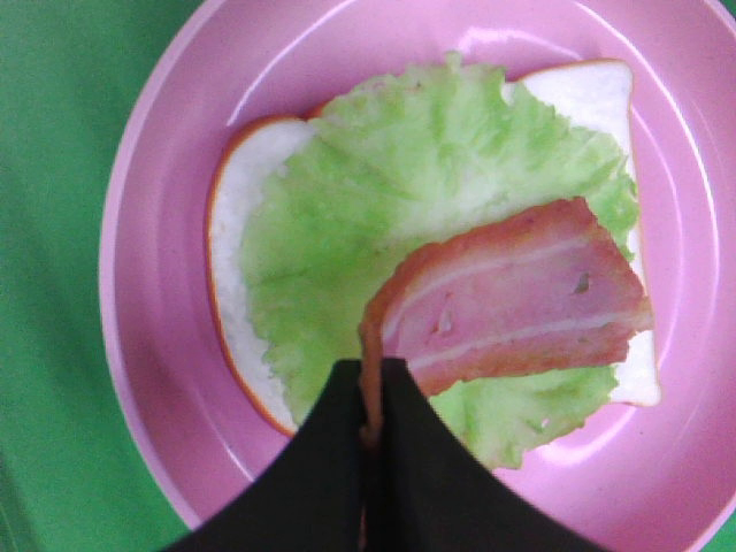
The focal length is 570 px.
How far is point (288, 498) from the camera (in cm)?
7.0
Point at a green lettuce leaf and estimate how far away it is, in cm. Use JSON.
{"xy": [380, 196], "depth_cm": 15.4}
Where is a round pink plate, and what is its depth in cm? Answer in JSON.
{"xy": [151, 229], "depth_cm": 14.7}
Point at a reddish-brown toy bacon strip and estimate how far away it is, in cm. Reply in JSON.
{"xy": [518, 298], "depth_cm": 15.3}
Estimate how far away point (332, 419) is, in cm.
9.1
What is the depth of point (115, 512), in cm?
16.9
